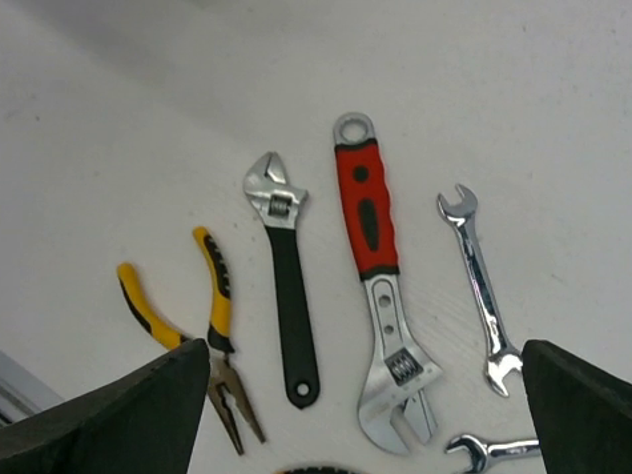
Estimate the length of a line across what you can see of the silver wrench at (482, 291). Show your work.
Physical size ≈ 12.9 cm
Endpoints: (457, 203), (506, 375)
Size in the image = √((506 − 457)² + (375 − 203)²) = 179 px
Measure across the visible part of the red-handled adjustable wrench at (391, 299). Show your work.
Physical size ≈ 21.7 cm
Endpoints: (378, 149), (405, 453)
Size in the image = √((405 − 378)² + (453 − 149)²) = 305 px
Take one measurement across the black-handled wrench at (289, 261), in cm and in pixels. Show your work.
Physical size ≈ 18.3 cm
Endpoints: (267, 154), (317, 395)
Size in the image = √((317 − 267)² + (395 − 154)²) = 246 px
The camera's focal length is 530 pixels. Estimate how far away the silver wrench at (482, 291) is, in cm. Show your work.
Depth = focal length × physical size / size in the image = 530 × 12.9 / 179 = 38.2 cm
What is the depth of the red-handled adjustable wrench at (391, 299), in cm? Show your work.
Depth = focal length × physical size / size in the image = 530 × 21.7 / 305 = 37.7 cm
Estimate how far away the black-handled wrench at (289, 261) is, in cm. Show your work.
Depth = focal length × physical size / size in the image = 530 × 18.3 / 246 = 39.4 cm
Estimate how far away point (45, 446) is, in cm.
7.7
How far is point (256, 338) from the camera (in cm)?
37.5
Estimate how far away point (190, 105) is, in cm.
41.8
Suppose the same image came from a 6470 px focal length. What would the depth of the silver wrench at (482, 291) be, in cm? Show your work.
Depth = focal length × physical size / size in the image = 6470 × 12.9 / 179 = 466.3 cm
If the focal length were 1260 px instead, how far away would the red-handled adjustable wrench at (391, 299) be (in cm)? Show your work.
Depth = focal length × physical size / size in the image = 1260 × 21.7 / 305 = 89.6 cm
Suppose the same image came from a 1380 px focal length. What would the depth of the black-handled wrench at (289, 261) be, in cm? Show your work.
Depth = focal length × physical size / size in the image = 1380 × 18.3 / 246 = 102.7 cm
